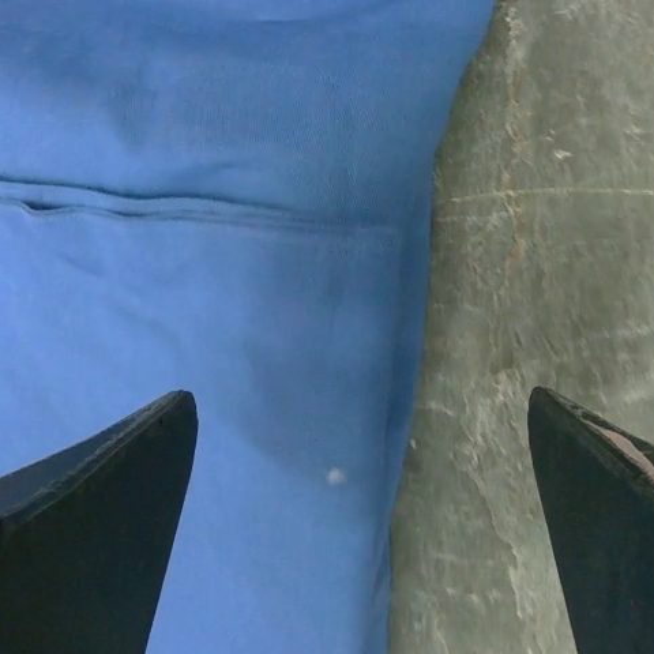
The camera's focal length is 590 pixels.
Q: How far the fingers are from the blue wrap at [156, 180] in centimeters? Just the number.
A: 10.2
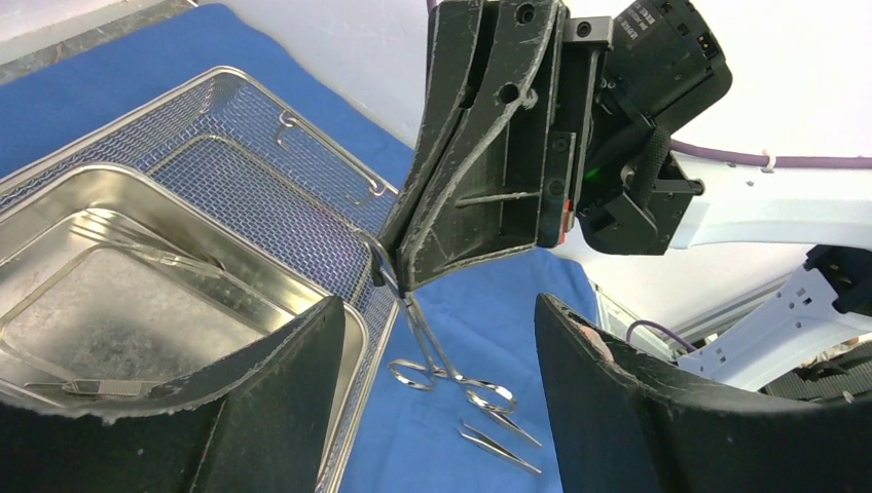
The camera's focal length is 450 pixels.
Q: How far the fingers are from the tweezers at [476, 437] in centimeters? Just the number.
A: 34.6
